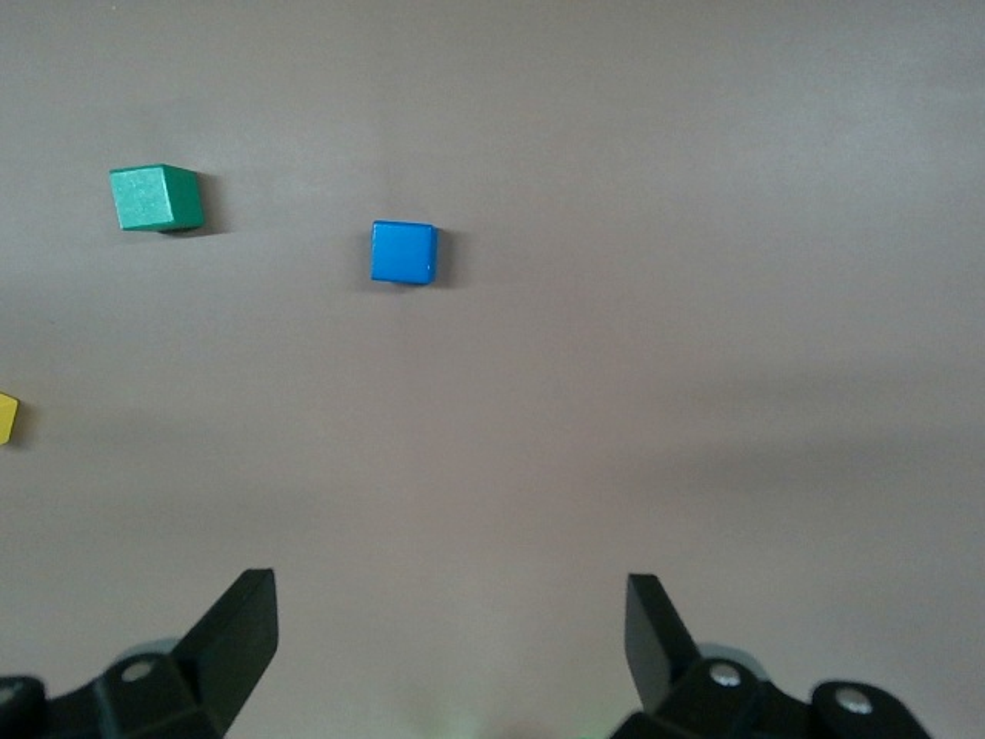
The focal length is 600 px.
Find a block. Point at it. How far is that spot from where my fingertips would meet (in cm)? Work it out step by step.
Where the fingertips would meet: pixel (457, 588), depth: about 16.4 cm
Block: pixel (156, 196), depth: about 50.4 cm
Forward = object depth - fingertip depth = 50.4 - 16.4 = 34.0 cm
Right of the fingertips: about -27.9 cm
Down from the fingertips: about -21.0 cm
Straight-line distance = sqrt(forward^2 + right^2 + down^2) = sqrt(34.0^2 + (-27.9)^2 + (-21.0)^2) = 48.7 cm
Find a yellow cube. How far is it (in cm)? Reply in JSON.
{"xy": [8, 404], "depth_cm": 58.1}
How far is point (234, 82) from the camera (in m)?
0.523
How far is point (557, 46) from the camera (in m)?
0.505
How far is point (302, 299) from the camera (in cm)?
55.7
